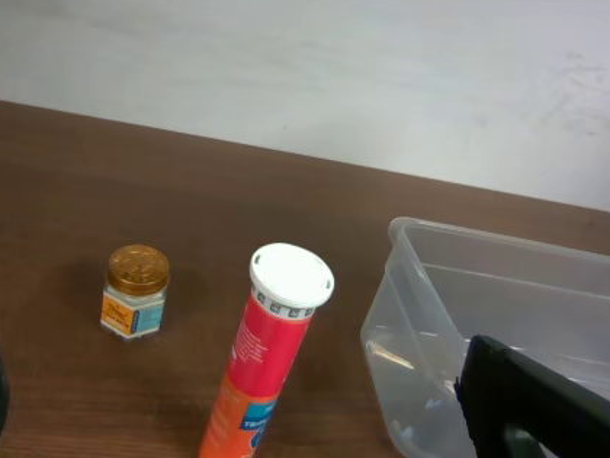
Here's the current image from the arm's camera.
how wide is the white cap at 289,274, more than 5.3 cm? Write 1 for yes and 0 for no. 0
